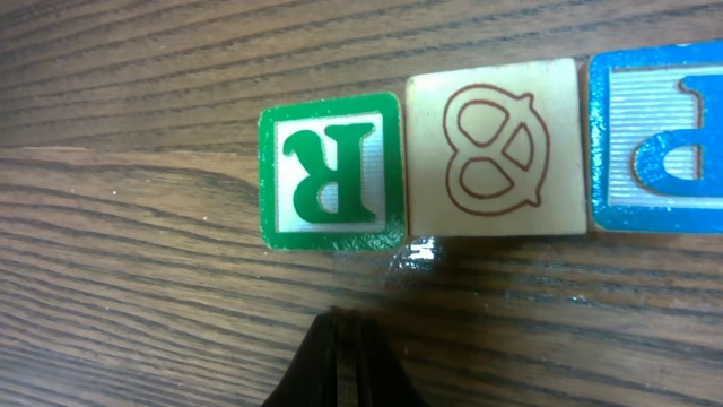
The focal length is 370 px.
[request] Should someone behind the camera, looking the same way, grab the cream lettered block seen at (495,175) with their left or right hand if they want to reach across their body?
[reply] Left
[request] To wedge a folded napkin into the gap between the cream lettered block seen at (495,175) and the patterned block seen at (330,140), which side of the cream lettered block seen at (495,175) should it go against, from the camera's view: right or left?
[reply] Left
